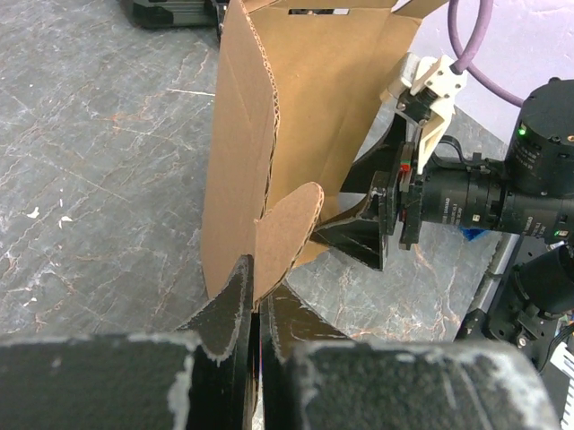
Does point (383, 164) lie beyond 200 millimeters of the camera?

yes

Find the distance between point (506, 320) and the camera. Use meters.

About 0.423 meters from the camera.

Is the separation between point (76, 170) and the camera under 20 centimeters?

no

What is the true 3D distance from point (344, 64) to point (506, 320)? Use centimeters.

roughly 32.6 centimeters

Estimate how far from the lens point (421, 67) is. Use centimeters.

About 27.2 centimeters.

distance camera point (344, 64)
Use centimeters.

About 27.2 centimeters from the camera.

